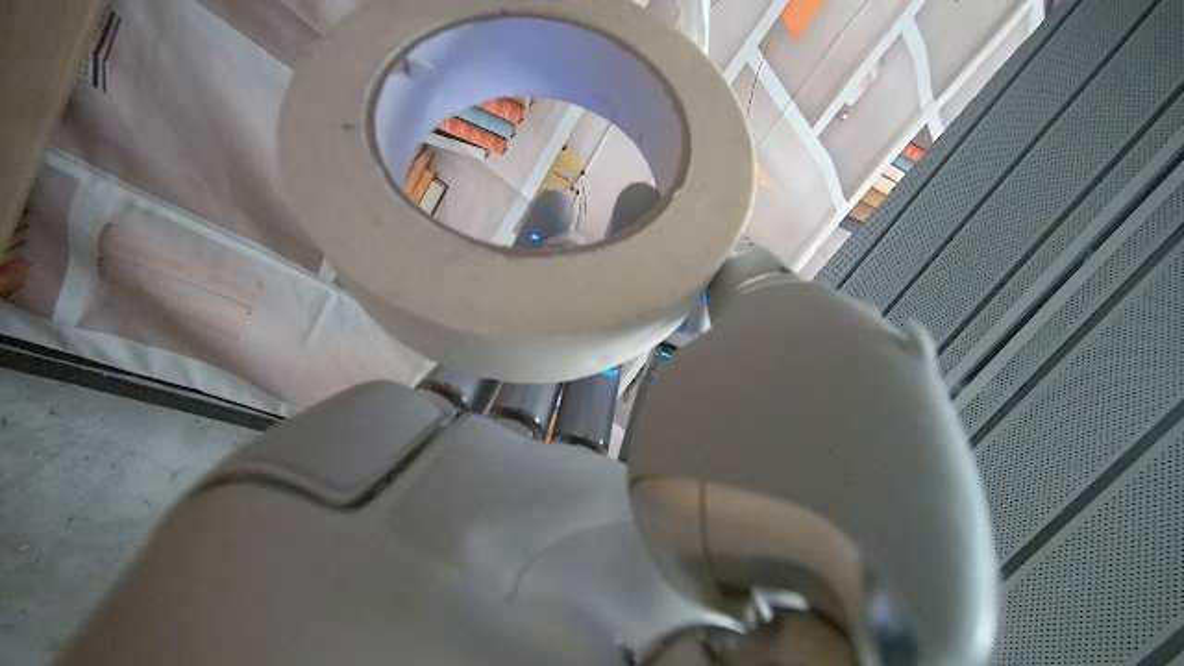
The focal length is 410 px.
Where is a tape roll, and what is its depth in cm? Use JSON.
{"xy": [520, 315], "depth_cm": 8.0}
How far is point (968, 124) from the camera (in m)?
1.375
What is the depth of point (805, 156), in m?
0.612
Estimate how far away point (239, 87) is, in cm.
40.1
